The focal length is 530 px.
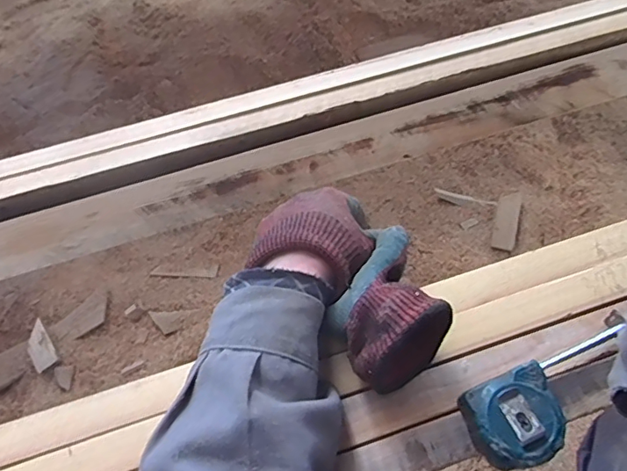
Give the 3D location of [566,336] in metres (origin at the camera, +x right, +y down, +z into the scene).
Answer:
(0.201, 0.080, 0.419)

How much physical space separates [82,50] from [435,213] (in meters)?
0.957

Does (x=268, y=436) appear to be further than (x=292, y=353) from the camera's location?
No

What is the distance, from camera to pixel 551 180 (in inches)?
42.98

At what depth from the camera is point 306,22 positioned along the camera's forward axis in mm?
1282

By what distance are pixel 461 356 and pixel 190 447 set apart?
8.65 inches

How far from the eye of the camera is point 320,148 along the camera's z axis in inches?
20.71

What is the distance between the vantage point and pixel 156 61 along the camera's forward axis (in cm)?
125.2

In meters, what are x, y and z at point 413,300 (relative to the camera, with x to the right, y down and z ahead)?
(0.068, 0.044, 0.358)

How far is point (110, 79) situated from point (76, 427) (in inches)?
40.69

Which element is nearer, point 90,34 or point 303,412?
point 303,412

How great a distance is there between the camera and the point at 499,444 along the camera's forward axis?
35.2 centimetres

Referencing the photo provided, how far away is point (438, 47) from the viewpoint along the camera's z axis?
56.2 cm

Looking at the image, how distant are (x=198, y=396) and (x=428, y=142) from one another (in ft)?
1.111

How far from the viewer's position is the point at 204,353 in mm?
371

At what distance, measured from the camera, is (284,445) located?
311 millimetres

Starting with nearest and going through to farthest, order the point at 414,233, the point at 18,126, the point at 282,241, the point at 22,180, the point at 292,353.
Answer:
the point at 292,353
the point at 282,241
the point at 22,180
the point at 414,233
the point at 18,126

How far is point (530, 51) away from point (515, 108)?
0.071 meters

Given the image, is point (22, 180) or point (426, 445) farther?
point (22, 180)

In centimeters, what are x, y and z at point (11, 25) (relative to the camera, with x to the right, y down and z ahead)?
(-77.9, -54.1, 136.2)

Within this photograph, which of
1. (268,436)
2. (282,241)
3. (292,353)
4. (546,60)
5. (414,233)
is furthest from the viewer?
(414,233)

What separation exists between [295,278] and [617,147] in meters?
1.020

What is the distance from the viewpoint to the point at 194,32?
1304mm
